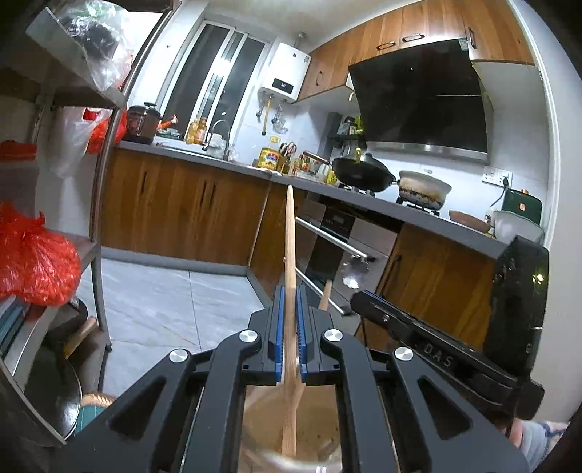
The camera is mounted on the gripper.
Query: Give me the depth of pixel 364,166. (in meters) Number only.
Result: 1.012
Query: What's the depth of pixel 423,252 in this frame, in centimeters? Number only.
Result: 53.3
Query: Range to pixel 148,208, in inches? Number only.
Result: 46.9
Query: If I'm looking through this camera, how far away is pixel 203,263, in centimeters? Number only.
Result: 148.1
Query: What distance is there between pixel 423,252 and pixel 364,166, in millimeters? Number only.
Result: 618
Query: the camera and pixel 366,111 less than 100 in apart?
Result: yes
